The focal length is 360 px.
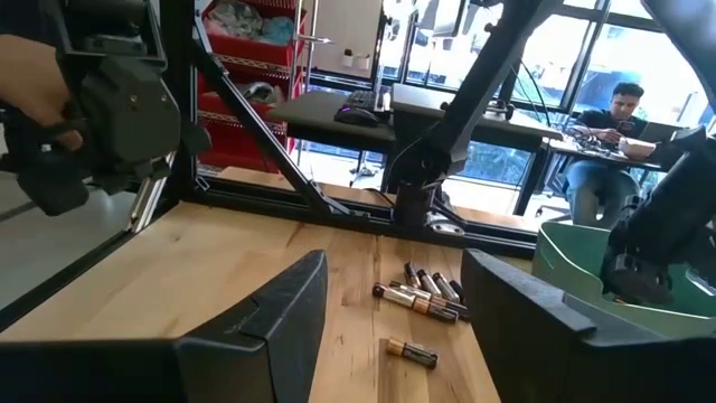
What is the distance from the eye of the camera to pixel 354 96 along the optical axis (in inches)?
47.62

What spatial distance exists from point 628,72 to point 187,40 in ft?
12.37

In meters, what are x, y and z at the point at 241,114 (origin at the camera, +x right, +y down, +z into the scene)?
(-0.172, -0.121, 0.505)

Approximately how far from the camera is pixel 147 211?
0.48 metres

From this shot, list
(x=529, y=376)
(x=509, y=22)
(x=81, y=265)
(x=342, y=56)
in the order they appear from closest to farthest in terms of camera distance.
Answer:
1. (x=529, y=376)
2. (x=81, y=265)
3. (x=509, y=22)
4. (x=342, y=56)

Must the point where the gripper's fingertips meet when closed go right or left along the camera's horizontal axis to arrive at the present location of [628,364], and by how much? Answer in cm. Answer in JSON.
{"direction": "right", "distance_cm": 2.5}

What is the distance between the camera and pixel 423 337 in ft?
1.22

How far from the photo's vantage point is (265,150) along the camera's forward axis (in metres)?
0.53

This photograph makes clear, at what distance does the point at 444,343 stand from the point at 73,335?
1.104ft

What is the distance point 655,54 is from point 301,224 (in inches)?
149.03

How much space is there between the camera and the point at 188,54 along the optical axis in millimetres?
472

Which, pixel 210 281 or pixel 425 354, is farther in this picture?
pixel 210 281

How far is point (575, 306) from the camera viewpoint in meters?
0.07

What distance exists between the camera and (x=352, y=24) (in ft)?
8.30

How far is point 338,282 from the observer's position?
43.5 centimetres

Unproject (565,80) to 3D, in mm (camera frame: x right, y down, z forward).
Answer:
(1795, -1083, 3214)

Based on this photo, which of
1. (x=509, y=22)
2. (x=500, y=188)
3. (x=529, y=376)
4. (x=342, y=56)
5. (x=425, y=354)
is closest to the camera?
(x=529, y=376)

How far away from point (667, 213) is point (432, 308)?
0.27m

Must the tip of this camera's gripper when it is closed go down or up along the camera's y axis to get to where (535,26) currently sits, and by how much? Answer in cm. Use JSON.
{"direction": "up", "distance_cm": 22.5}

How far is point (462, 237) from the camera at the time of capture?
56.4 cm

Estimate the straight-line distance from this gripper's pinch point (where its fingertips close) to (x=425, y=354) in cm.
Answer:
26.6

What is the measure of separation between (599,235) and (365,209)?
0.35m

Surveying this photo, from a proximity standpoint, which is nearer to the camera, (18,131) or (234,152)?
(18,131)

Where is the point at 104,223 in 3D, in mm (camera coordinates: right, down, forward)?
(-338, 29, 467)

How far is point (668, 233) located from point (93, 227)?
66.9 cm

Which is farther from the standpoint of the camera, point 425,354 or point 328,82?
point 328,82

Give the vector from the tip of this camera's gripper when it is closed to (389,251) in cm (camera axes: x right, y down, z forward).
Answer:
(2.6, 5.3, 41.4)
